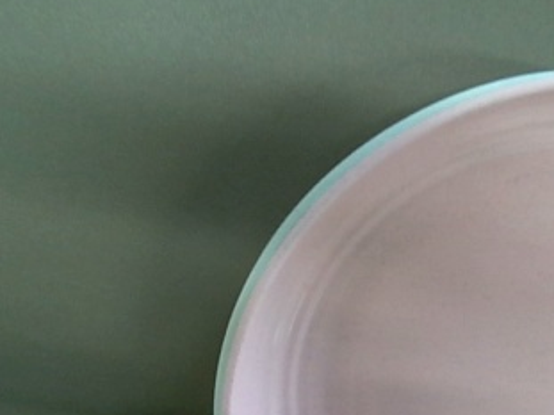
- Can you estimate how far the surface at (253, 161) is from the surface at (82, 196)?
- about 0.050 m
- Depth of the surface at (132, 196) from the viewer?
- about 0.206 m
- How far is the surface at (82, 196) from where the picture was taken?
- about 0.205 m
- Now find how far the surface at (132, 196) is from the surface at (50, 383).
- about 0.067 m
- what depth is the surface at (182, 218) at
- about 0.208 m
- Estimate the camera's range to the surface at (253, 161).
- about 0.205 m
- What's the distance from my viewpoint to the surface at (127, 252)?
- about 0.209 m
